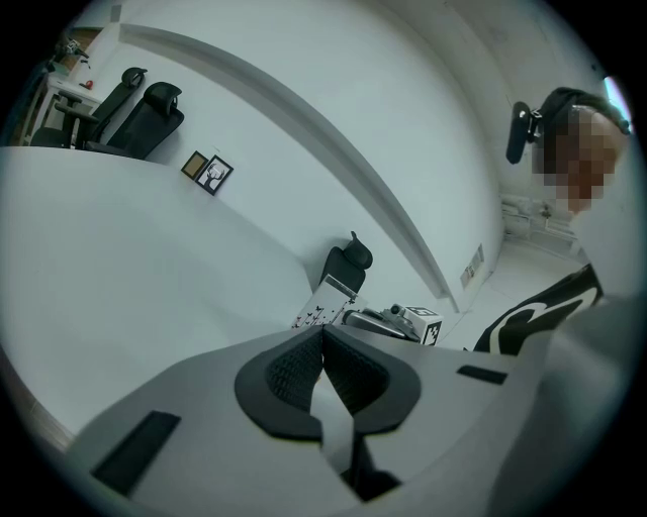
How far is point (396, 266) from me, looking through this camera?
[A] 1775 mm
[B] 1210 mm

[B]

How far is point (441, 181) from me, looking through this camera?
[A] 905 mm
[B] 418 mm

[A]

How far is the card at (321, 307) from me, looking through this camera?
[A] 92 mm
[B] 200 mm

[B]

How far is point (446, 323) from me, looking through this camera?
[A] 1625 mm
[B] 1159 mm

[A]

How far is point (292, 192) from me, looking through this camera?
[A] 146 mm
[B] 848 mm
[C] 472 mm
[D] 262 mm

[B]

